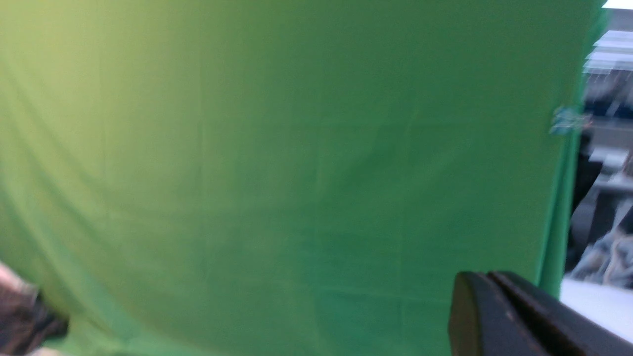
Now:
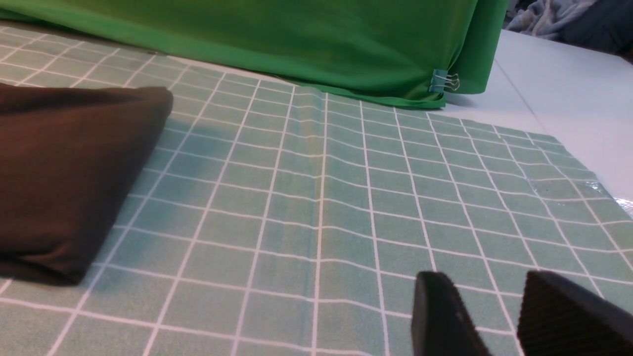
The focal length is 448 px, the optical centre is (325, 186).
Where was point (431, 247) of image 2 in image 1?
out of view
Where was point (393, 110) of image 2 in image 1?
out of view
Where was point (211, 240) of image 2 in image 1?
out of view
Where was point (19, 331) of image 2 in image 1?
out of view
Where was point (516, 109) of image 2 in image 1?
out of view
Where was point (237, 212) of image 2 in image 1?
out of view
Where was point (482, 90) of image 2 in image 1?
out of view
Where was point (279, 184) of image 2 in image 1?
out of view
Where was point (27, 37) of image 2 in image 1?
out of view
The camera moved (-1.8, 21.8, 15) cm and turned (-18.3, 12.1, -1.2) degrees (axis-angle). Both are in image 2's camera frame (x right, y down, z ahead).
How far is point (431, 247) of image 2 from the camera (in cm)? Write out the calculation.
Match in image 1: out of view, so can't triangulate
Estimated depth ≈ 29.5 cm
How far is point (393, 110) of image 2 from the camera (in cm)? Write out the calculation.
Match in image 1: out of view, so can't triangulate
Estimated depth ≈ 46.3 cm
